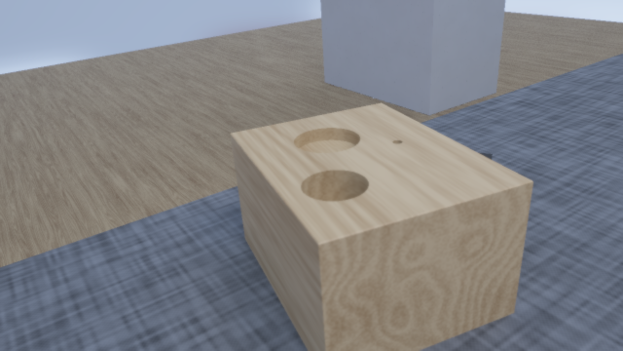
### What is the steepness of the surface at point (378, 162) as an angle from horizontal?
About 0°

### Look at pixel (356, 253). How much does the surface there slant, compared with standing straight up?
About 0°

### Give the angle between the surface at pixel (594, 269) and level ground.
About 0°

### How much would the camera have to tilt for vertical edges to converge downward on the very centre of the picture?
About 64°

